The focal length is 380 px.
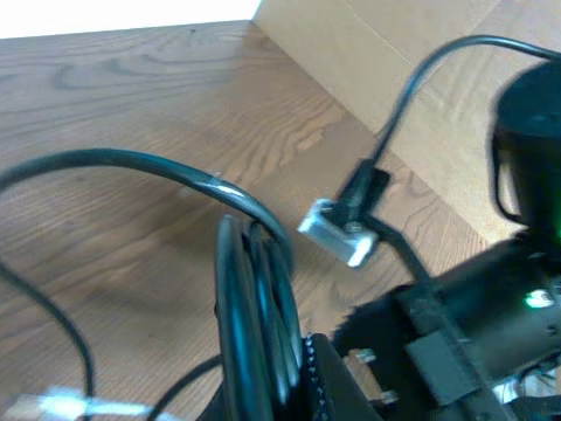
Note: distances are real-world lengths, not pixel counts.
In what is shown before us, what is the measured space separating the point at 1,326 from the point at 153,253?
150 mm

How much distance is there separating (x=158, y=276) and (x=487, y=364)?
12.90 inches

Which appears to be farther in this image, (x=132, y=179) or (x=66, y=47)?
(x=66, y=47)

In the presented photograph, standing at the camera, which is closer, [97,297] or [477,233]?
[97,297]

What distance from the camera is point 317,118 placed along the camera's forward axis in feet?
2.615

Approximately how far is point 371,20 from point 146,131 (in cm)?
54.9

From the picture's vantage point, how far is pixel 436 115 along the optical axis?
0.808 metres

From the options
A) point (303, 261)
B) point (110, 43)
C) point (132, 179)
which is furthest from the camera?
point (110, 43)

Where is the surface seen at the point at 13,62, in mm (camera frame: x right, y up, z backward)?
(-338, 187, -476)

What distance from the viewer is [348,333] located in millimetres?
185

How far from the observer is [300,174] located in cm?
64.8

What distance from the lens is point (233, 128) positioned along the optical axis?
629 mm

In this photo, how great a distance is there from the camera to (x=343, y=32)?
0.836 m

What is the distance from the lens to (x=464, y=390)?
0.145 meters

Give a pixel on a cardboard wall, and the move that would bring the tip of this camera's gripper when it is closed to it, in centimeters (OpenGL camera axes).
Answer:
(374, 47), offset (20.4, 38.6, -72.0)

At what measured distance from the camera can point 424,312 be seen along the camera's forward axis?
159 mm

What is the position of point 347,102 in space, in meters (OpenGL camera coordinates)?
(0.158, 0.255, -0.893)

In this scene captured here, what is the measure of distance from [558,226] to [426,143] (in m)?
0.740
